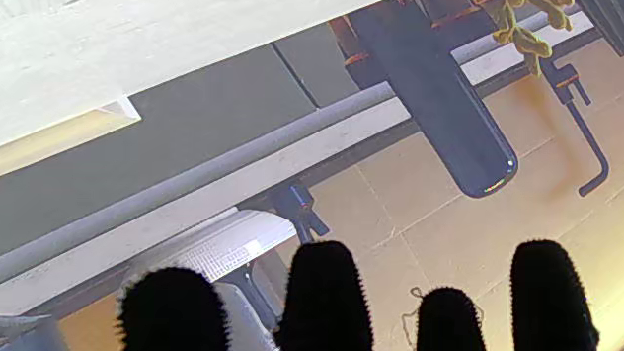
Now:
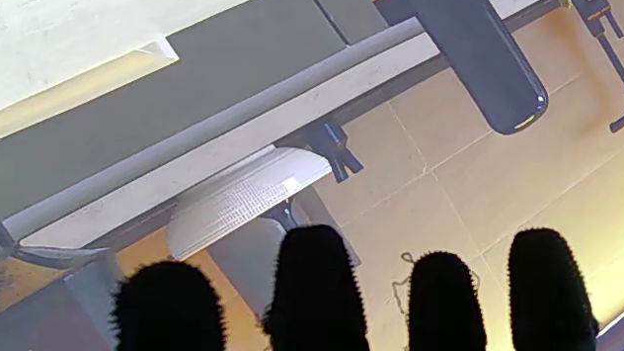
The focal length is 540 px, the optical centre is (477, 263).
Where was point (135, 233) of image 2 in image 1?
[82, 299]
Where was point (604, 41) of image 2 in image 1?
[572, 107]
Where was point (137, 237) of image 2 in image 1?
[84, 303]
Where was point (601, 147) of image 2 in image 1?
[570, 211]
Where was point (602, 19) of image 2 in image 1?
[570, 87]
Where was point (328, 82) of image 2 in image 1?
[296, 144]
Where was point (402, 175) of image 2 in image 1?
[369, 238]
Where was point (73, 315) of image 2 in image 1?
out of view
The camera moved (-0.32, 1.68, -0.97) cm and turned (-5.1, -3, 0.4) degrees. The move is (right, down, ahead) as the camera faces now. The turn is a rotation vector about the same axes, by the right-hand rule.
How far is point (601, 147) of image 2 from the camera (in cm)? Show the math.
Match in image 1: (570, 211)
Lens distortion: small
Without the rotation = (570, 211) rotated by (5.1, 3, -0.4) degrees = (600, 160)
Parallax in y = 160 - 147 = 13 px
Pixels from centre = 160 - 263 = -103 px
Depth = (focal length * move down - pixels from centre * move ahead) / parallax = (540 * 1.68 - (-103) * (-0.97)) / 13 = (907.2 - 99.91) / 13 = 807.29 / 13 = 62.1 cm
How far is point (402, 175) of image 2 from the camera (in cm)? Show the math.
Match in image 1: (369, 238)
Lens distortion: small
Without the rotation = (369, 238) rotated by (5.1, 3, -0.4) degrees = (397, 191)
Parallax in y = 191 - 175 = 16 px
Pixels from centre = 191 - 263 = -72 px
Depth = (focal length * move down - pixels from centre * move ahead) / parallax = (540 * 1.68 - (-72) * (-0.97)) / 16 = (907.2 - 69.84) / 16 = 837.36 / 16 = 52.3 cm
